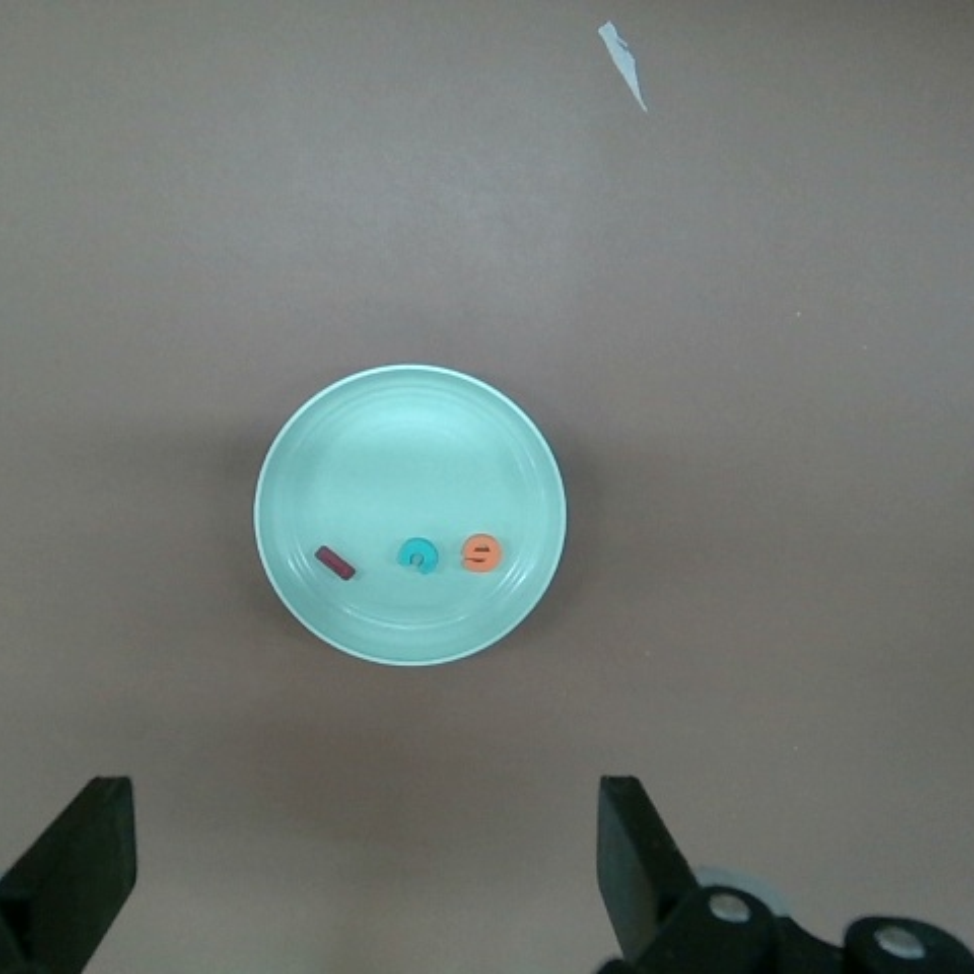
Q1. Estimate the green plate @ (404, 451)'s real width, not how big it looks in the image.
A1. Best guess: 19.7 cm.

